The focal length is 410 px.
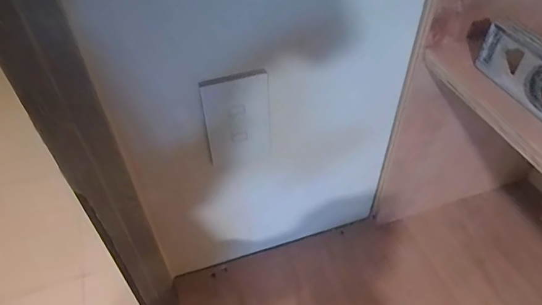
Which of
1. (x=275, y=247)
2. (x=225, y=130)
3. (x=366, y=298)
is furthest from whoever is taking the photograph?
(x=275, y=247)

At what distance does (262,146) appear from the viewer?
1.647 ft

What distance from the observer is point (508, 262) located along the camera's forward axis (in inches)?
26.50

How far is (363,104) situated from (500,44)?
0.604ft

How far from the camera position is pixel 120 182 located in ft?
1.558

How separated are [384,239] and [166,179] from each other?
1.257 ft

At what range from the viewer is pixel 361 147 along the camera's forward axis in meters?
0.584

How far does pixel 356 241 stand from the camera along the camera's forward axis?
693 millimetres

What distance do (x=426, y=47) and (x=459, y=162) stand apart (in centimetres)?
27.5

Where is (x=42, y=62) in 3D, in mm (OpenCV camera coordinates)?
(-184, -73, 332)

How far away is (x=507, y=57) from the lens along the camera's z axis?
0.407 meters

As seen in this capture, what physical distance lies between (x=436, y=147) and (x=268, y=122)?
0.917 ft

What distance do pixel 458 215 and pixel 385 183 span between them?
0.612 feet

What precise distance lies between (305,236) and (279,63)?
360 mm

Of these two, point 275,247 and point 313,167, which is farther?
point 275,247

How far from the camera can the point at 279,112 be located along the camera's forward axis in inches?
18.61

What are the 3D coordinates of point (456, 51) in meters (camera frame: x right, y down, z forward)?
(0.204, -0.111, 0.454)

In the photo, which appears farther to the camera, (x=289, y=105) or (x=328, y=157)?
(x=328, y=157)

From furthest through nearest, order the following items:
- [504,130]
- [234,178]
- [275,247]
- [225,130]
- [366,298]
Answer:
1. [275,247]
2. [366,298]
3. [234,178]
4. [225,130]
5. [504,130]

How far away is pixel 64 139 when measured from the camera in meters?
0.425

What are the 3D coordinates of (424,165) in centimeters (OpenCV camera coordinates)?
(23.8, 2.1, 64.0)

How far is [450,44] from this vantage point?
462 mm

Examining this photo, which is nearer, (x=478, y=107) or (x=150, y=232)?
(x=478, y=107)
